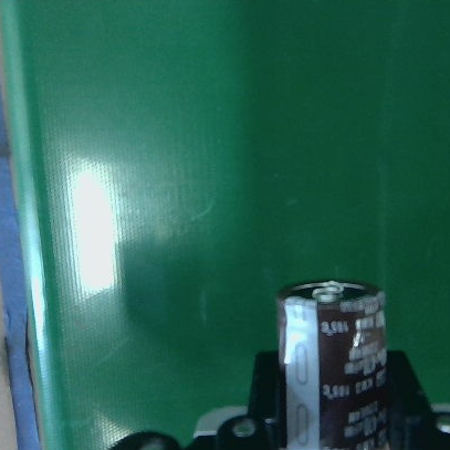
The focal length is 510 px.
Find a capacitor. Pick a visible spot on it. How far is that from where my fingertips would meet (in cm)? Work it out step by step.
Where the fingertips would meet: at (328, 383), depth ≈ 16.0 cm
Capacitor: at (333, 364), depth ≈ 13.1 cm
Forward = object depth - fingertip depth = 13.1 - 16.0 = -2.9 cm
Right of the fingertips ≈ -0.1 cm
Down from the fingertips ≈ -1.6 cm
Distance = √(forward² + right² + down²) = √((-2.9)² + (-0.1)² + (-1.6)²) = 3.3 cm
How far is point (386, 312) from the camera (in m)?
0.178
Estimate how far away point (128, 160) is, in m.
0.156
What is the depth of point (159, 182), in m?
0.159
